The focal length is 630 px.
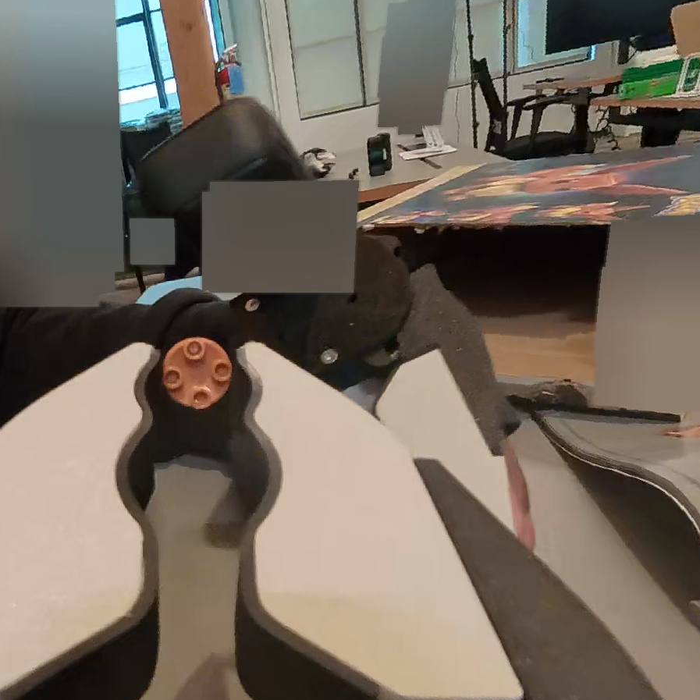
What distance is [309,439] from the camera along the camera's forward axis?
0.10 meters

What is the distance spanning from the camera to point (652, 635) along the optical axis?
219mm

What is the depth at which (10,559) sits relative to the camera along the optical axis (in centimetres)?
6.7

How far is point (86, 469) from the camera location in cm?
8.4

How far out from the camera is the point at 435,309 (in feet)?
0.74

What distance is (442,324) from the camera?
22.4 cm

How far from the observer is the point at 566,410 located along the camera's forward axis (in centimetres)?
35.5

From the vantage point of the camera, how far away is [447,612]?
7.5 centimetres
